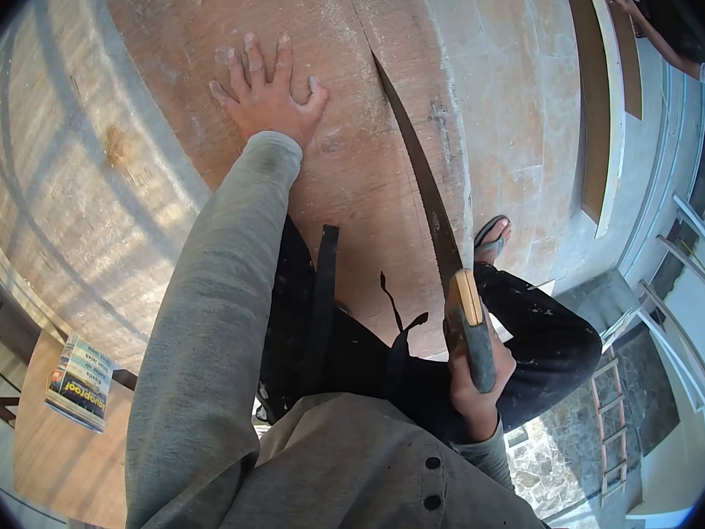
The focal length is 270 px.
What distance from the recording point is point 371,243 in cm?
49.4

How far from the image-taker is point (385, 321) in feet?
2.222

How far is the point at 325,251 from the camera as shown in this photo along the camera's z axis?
377mm

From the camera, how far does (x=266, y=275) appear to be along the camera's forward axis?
0.749 feet

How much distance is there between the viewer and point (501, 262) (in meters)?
0.792

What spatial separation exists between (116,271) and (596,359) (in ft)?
3.298

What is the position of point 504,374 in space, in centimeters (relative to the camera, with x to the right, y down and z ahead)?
(17.0, 12.1, 24.9)

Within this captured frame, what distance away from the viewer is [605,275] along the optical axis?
49.25 inches

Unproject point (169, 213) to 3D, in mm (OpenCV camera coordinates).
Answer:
(-332, -95, 405)

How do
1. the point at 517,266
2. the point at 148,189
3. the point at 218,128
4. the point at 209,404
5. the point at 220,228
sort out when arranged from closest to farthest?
1. the point at 209,404
2. the point at 220,228
3. the point at 218,128
4. the point at 148,189
5. the point at 517,266

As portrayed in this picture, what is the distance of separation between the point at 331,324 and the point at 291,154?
211 millimetres

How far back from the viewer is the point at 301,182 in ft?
1.302

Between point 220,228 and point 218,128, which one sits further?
point 218,128

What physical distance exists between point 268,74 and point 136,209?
0.350m

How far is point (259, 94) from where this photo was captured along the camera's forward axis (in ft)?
0.866

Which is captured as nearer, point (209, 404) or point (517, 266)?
point (209, 404)

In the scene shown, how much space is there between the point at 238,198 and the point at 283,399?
0.281 metres

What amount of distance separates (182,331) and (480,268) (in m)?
0.673

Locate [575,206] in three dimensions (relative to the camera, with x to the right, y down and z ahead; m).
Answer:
(0.938, -0.246, 0.835)

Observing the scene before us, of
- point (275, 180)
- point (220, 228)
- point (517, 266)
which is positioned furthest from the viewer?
point (517, 266)

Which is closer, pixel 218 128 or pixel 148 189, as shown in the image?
pixel 218 128

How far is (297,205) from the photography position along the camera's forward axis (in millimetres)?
423

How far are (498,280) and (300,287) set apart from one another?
48.8cm
